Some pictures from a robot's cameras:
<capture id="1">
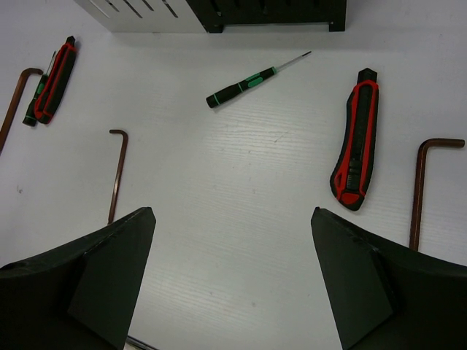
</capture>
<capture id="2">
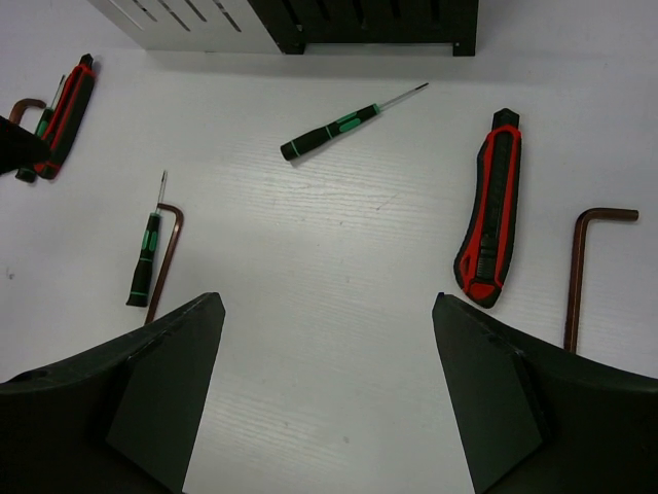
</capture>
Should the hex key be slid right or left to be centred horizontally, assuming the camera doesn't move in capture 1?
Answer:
Left.
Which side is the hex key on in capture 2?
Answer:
Right.
